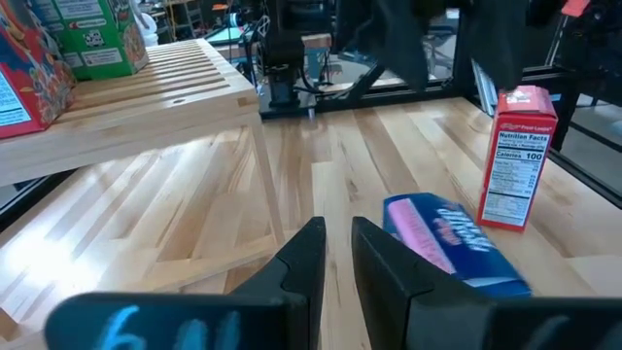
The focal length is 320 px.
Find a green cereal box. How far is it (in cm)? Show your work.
Pixel: (98, 20)
Edges: (63, 43), (137, 27)
Size in the image = sqrt((137 - 63)**2 + (43 - 27)**2) = 76 px
Physical size ~ 7.7 cm
Depth = focal length * physical size / size in the image = 320 * 7.7 / 76 = 32.4 cm
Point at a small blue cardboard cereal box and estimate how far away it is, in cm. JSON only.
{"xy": [429, 222], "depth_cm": 15.2}
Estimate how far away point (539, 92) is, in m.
0.278
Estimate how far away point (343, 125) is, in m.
0.571
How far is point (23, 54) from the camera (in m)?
0.203
